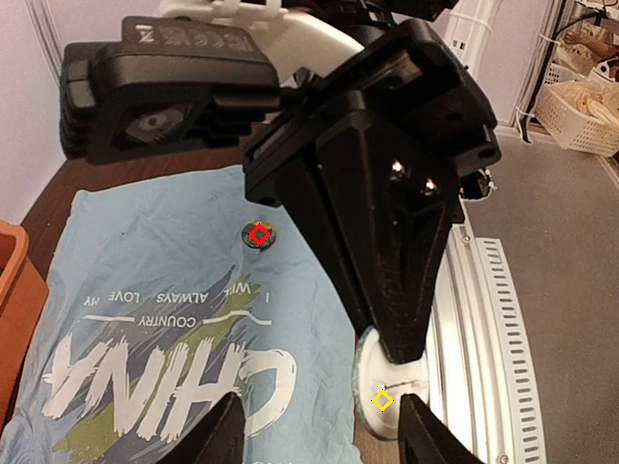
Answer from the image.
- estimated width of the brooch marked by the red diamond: 45 millimeters
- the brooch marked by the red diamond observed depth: 410 millimeters
